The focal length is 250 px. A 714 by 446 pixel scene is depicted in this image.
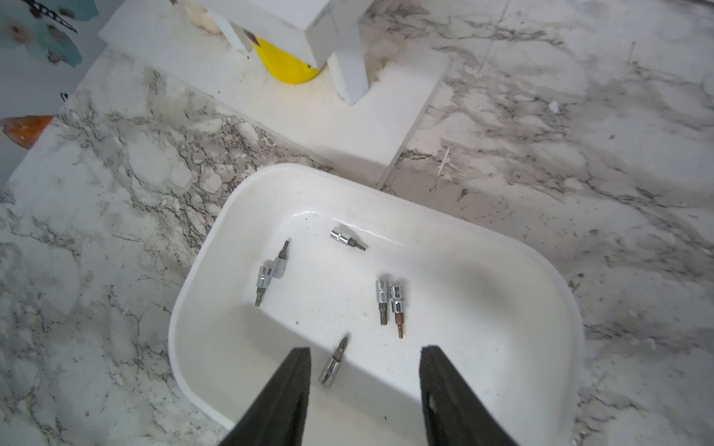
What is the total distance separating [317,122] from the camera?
0.25m

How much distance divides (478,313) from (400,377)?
7.8cm

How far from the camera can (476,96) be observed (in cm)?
25.1

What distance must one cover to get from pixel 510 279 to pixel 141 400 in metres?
0.33

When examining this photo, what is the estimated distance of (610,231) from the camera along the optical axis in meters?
0.20

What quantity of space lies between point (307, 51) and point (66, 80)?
54.5 cm

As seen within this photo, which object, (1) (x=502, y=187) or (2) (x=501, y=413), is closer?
(2) (x=501, y=413)

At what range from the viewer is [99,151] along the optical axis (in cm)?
31.5

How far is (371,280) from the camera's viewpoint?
0.720 feet

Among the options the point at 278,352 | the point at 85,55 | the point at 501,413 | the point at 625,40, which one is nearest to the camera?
the point at 501,413

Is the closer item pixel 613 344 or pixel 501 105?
pixel 613 344

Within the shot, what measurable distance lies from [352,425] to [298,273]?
0.12 metres

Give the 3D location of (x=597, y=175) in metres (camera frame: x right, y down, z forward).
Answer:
(0.205, -0.037, 0.214)

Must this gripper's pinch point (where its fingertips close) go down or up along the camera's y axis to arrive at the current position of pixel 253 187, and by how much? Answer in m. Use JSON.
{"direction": "up", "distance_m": 0.075}

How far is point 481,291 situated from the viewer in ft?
0.67

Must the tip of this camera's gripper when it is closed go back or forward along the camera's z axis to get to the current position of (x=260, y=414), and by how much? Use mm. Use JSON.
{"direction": "back", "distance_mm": 31}

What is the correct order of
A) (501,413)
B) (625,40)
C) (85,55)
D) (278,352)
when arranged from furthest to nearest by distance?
(85,55) → (625,40) → (278,352) → (501,413)

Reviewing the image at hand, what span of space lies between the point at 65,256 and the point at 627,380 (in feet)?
1.77

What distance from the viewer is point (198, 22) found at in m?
0.30

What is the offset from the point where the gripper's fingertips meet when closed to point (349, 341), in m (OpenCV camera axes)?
(-0.008, 0.044, 0.116)

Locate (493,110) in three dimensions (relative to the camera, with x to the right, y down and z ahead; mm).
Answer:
(132, -100, 244)

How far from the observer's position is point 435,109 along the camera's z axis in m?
0.25

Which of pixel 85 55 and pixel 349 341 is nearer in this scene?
pixel 349 341

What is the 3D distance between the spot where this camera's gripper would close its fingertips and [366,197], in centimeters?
10.8

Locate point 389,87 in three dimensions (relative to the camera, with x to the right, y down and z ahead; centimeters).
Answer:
(3.1, -12.4, 25.0)

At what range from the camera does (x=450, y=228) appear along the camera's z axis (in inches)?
6.51

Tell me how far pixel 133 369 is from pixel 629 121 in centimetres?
50.4
